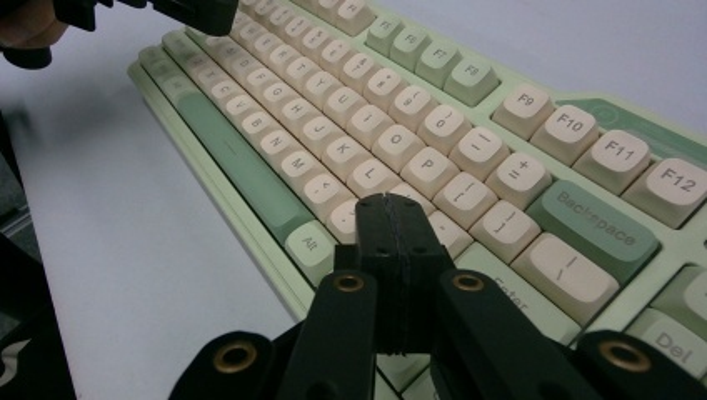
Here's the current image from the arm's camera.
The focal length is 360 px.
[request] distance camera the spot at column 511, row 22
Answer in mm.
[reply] 229 mm.
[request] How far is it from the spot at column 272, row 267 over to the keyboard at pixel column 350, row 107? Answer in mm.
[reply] 82 mm.
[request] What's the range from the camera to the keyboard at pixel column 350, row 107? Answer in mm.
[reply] 172 mm.
